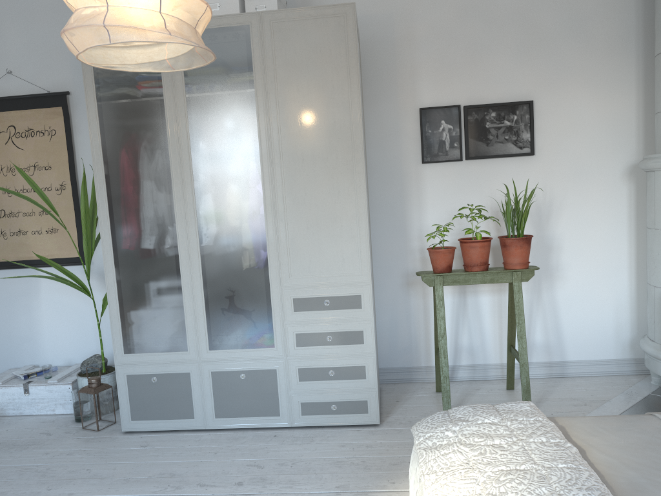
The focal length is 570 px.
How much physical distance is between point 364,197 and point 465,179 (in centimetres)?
97

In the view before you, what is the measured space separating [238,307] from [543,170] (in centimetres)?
339

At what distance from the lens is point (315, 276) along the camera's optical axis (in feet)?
9.82

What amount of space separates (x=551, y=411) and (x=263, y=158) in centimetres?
206

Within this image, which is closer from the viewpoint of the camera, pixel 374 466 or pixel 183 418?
pixel 374 466

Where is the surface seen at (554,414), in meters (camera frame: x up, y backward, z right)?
(-0.84, -3.06, 1.20)

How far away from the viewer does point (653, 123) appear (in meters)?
3.46

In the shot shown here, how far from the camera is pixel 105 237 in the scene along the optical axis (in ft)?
10.1

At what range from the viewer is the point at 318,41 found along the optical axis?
9.37 ft

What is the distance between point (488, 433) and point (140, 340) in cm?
476

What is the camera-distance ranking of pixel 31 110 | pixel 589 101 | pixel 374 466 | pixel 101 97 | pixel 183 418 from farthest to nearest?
1. pixel 101 97
2. pixel 31 110
3. pixel 589 101
4. pixel 183 418
5. pixel 374 466

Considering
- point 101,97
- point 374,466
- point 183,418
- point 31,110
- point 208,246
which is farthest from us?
point 101,97

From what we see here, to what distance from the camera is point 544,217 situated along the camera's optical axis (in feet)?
11.8

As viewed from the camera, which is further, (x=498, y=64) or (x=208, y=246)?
(x=208, y=246)

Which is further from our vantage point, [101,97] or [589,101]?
[101,97]

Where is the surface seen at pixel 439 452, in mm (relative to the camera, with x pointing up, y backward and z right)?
(-496, -1464, 278)

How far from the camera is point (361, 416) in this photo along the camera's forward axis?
3061 mm

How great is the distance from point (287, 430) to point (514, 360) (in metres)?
1.40

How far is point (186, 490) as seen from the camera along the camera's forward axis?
251 centimetres

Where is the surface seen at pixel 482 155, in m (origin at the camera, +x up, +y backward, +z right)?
(0.64, -3.56, 0.94)

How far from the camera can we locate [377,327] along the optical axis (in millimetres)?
3753

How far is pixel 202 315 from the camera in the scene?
121 inches

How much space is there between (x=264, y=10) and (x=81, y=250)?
1989 millimetres
